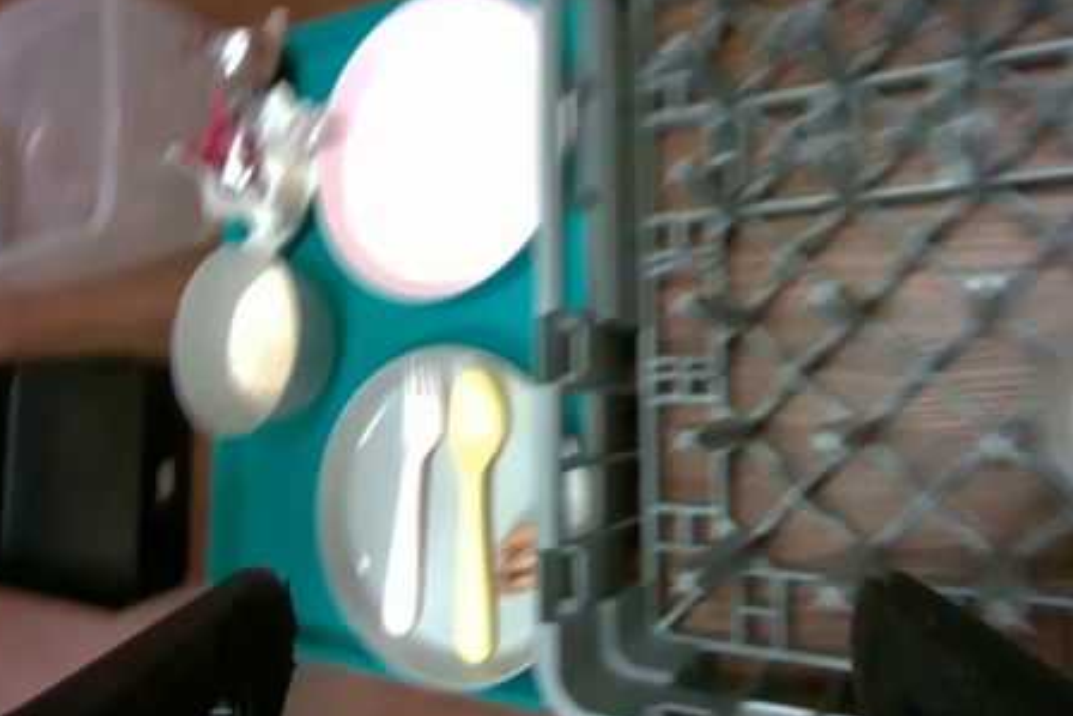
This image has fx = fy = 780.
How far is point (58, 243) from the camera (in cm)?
51.0
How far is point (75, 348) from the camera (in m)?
0.66
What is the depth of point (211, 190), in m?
0.51
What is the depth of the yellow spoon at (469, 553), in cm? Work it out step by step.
True size ≈ 16.4 cm
Opposite edges: (464, 659), (480, 367)
Apparent size = √((480 − 464)² + (659 − 367)²) = 292 px
Distance = focal length × true size / apparent size = 780 × 16.4 / 292 = 43.8 cm
